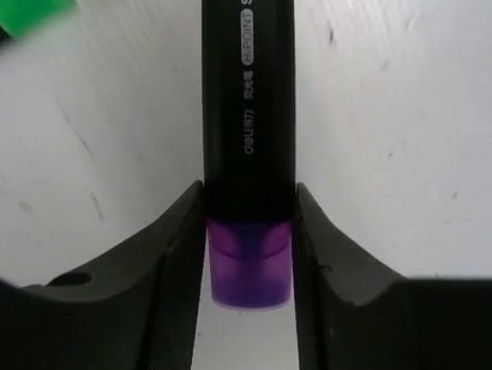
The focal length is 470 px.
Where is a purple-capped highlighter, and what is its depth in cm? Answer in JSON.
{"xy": [250, 138], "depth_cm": 13.1}
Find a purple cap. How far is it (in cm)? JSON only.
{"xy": [250, 254], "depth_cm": 13.9}
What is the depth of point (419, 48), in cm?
23.6
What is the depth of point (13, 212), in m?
0.266
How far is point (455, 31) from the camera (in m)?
0.233
